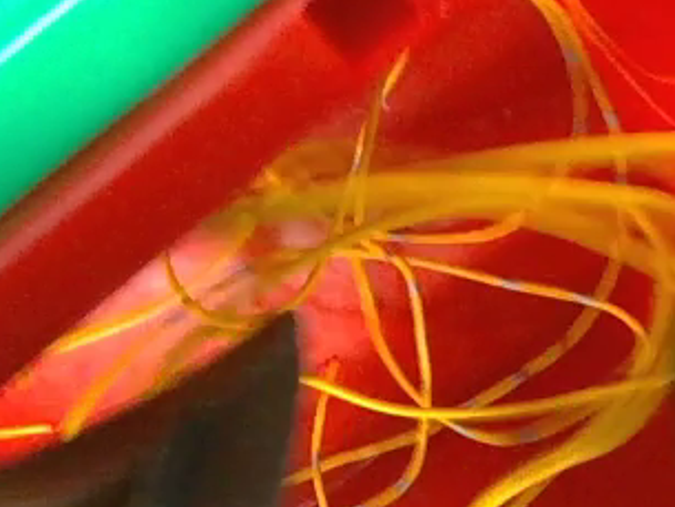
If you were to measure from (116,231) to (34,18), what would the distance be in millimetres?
18

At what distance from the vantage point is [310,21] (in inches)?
2.69

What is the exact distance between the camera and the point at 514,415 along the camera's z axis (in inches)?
6.88

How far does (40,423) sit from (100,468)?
0.300ft

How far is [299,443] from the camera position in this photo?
18.2 centimetres

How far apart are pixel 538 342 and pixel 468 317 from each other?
0.017 metres

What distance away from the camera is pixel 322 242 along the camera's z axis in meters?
0.162

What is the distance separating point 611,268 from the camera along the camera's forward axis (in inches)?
6.77

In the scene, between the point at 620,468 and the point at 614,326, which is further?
the point at 614,326

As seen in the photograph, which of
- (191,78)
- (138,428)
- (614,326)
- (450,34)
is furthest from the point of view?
(614,326)

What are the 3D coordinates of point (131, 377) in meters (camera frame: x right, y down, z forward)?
(-0.037, 0.023, 0.172)

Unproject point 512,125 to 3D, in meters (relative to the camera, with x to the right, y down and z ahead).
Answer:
(0.033, -0.024, 0.159)

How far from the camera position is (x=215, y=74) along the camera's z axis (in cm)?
7.1

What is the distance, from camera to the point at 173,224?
0.076m

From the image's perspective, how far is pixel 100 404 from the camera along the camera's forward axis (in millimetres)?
174

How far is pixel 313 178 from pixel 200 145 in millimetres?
85

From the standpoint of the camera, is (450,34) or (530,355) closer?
(450,34)

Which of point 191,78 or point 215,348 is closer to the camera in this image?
point 191,78

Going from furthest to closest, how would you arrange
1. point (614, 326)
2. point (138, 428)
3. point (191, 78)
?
point (614, 326), point (138, 428), point (191, 78)

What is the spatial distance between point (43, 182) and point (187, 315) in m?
0.092

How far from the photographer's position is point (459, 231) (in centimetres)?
16.7

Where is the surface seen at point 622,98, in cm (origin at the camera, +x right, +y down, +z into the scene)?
(5.0, -2.7, 14.7)

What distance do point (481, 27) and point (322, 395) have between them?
0.079m
